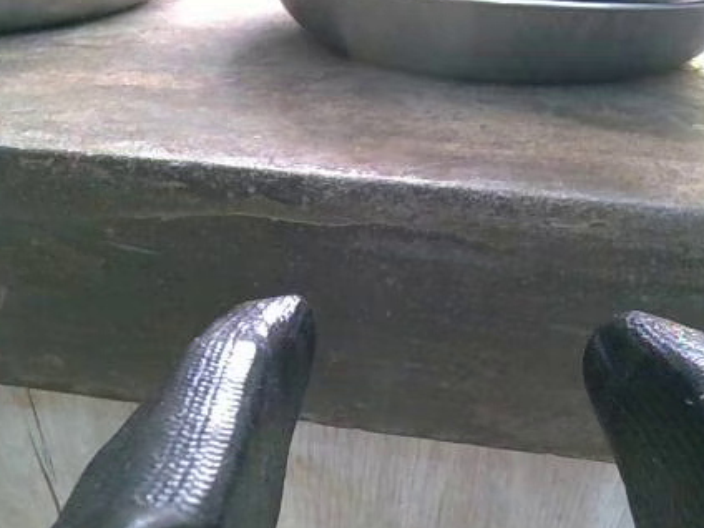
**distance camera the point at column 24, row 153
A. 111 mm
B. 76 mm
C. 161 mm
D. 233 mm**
C

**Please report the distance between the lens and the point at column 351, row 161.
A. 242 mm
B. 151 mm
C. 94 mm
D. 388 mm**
B

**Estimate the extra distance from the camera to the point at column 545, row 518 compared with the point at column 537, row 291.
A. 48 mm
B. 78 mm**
B

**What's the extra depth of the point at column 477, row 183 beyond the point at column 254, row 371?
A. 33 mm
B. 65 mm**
B

